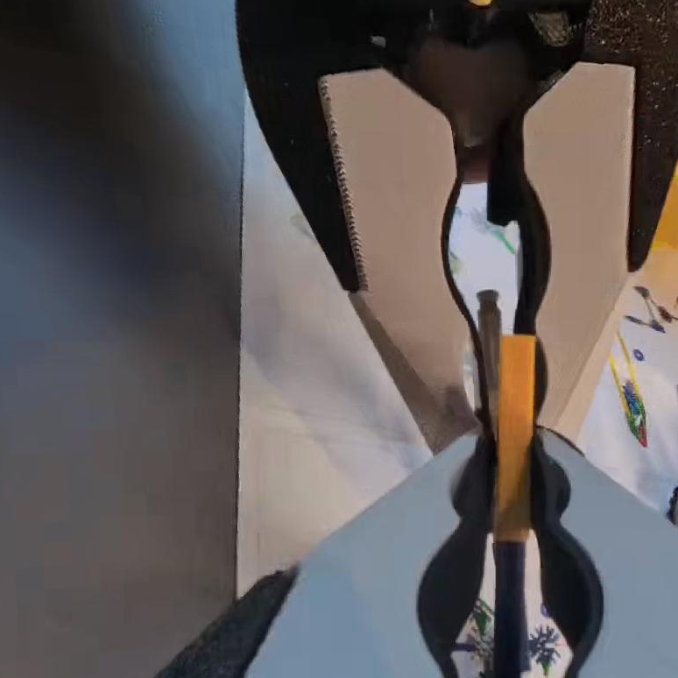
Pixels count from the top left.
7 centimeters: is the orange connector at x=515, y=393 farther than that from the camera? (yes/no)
yes

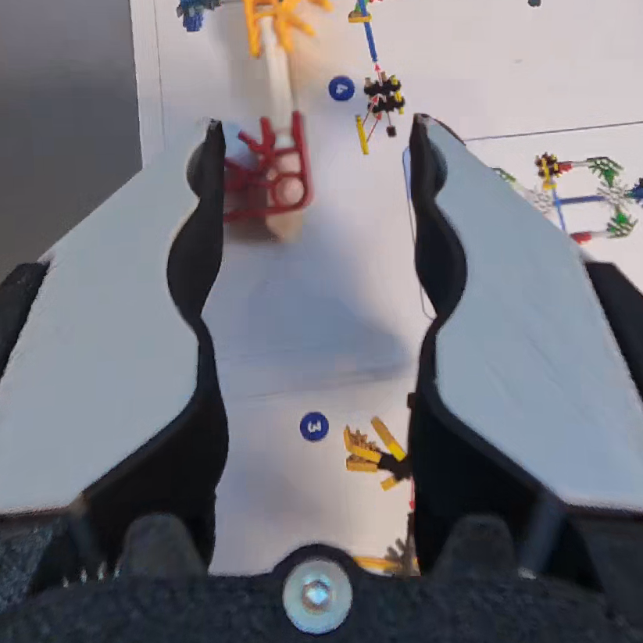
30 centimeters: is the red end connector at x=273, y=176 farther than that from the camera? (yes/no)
no

